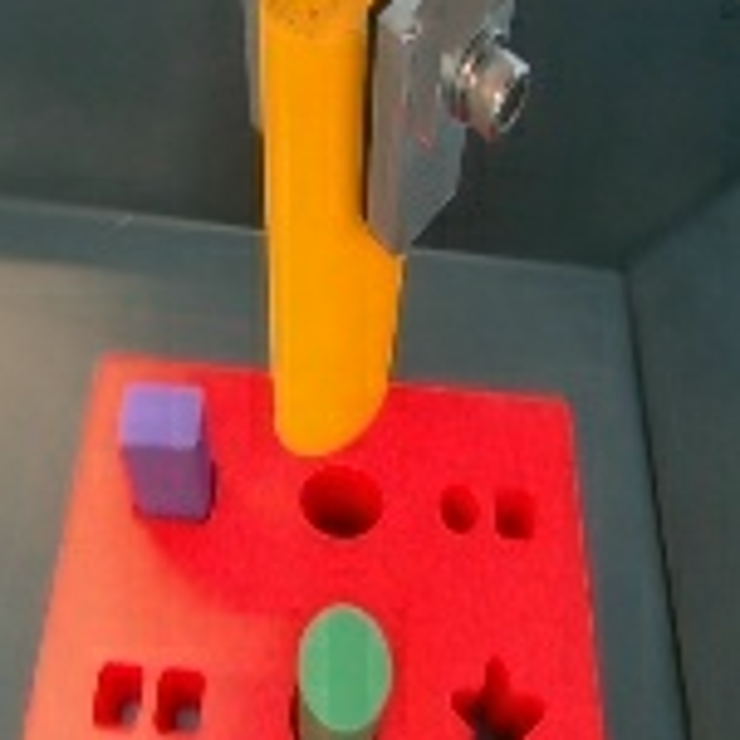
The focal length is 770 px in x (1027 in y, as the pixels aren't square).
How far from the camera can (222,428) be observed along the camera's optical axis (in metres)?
0.36

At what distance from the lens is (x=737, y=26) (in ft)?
1.27

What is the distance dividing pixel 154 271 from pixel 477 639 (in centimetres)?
24.7

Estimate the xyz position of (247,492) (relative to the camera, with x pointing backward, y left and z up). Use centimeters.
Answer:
(-34.9, 5.6, -4.1)

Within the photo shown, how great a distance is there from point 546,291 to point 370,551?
191 millimetres

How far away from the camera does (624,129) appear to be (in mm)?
426

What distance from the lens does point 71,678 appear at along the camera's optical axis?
0.31 m

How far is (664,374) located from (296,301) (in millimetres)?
330

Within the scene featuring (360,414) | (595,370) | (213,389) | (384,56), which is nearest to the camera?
(384,56)

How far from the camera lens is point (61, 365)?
42.0cm

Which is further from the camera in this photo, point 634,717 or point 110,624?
point 634,717

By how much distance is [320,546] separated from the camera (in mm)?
342

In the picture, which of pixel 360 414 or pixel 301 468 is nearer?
pixel 360 414

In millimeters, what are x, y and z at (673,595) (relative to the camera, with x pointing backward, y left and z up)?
(-395, -149, -83)

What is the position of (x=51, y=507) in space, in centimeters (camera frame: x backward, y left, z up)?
(-38.8, 16.5, -5.3)

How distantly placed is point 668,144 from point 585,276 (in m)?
0.08

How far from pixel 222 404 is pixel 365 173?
0.774 feet

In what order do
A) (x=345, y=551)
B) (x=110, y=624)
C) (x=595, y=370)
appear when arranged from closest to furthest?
(x=110, y=624) → (x=345, y=551) → (x=595, y=370)

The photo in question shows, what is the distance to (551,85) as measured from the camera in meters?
0.41

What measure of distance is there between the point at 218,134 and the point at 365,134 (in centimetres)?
31.8

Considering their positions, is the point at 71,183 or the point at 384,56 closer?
the point at 384,56

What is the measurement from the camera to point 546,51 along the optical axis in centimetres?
40.3

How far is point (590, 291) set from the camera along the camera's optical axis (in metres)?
0.47
